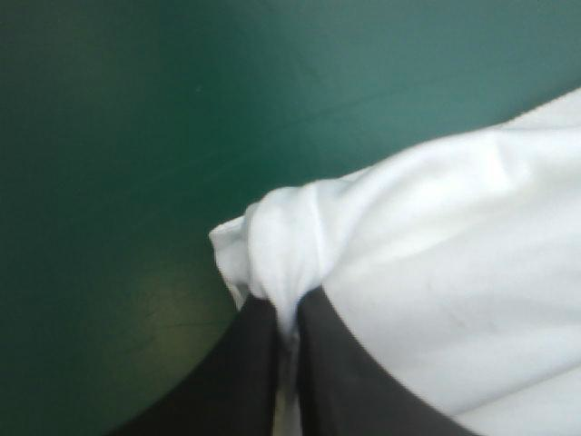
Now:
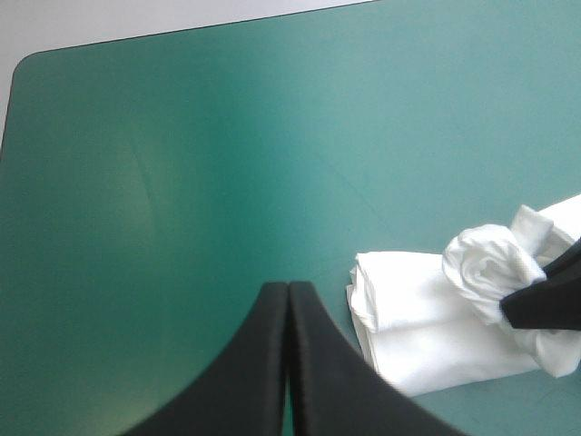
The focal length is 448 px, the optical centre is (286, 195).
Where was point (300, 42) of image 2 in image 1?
out of view
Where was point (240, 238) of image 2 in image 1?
out of view
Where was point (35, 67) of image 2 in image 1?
out of view
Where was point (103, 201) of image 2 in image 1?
out of view
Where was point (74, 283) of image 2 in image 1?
out of view
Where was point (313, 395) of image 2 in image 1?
on the gripper
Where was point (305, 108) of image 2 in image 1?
out of view
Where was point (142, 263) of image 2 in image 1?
out of view
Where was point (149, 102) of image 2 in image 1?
out of view
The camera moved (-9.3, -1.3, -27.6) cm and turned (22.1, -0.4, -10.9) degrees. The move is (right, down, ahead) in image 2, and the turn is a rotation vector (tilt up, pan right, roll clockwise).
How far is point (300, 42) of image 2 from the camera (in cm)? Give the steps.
In image 1: out of view, so can't triangulate
Estimated depth: about 55.6 cm
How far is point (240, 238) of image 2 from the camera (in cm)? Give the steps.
In image 1: out of view, so can't triangulate
Estimated depth: about 46.3 cm
